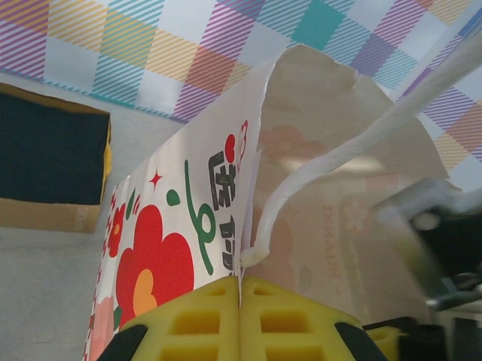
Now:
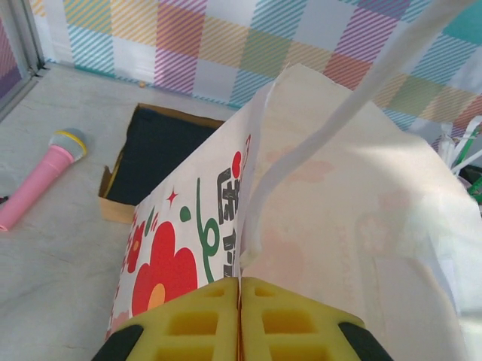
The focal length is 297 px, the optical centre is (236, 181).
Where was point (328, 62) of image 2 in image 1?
[195, 55]
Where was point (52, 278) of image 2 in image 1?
out of view
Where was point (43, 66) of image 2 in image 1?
out of view
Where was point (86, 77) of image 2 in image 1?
out of view
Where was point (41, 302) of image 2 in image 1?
out of view
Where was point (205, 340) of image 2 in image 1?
on the gripper
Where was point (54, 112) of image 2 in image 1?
out of view
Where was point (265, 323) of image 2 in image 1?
on the gripper
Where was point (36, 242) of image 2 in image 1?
out of view
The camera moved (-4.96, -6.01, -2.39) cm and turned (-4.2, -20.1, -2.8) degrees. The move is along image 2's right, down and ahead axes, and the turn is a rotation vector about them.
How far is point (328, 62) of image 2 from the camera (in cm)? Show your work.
Match in image 1: (195, 55)
Lens distortion: small
Corrected for the turn = (195, 55) rotated by (4.2, 20.1, 2.8) degrees = (308, 26)
Shift in y = 26 - 62 = -36 px
Pixels from centre = 26 - 181 = -155 px
Depth = (focal length * move down - pixels from centre * move ahead) / shift = (297 * (-6.01) - (-155) * (-2.39)) / (-36) = (-1784.97 - 370.45) / (-36) = -2155.42 / (-36) = 59.9 cm
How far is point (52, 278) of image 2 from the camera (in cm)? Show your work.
Match in image 1: out of view, so can't triangulate
Depth ≈ 36.0 cm
